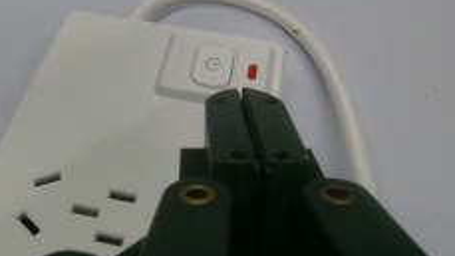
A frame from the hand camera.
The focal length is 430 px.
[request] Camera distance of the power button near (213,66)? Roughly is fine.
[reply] It's 0.15 m away.
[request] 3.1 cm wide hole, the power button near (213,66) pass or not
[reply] Yep.
